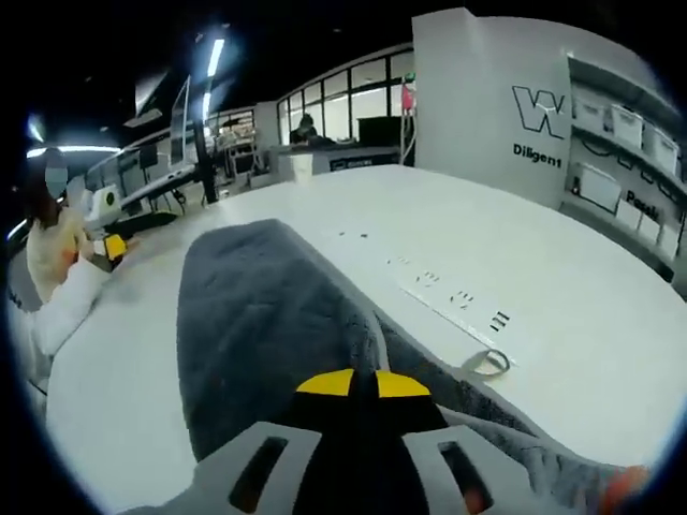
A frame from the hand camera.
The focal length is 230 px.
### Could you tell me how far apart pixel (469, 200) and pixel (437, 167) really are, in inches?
about 85 inches

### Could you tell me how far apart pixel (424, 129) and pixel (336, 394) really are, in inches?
about 109 inches

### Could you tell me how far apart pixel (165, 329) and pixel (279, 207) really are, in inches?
about 14 inches

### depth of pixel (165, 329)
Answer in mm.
about 165 millimetres

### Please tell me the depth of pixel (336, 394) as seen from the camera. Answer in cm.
about 8 centimetres

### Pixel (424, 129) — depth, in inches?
about 85 inches

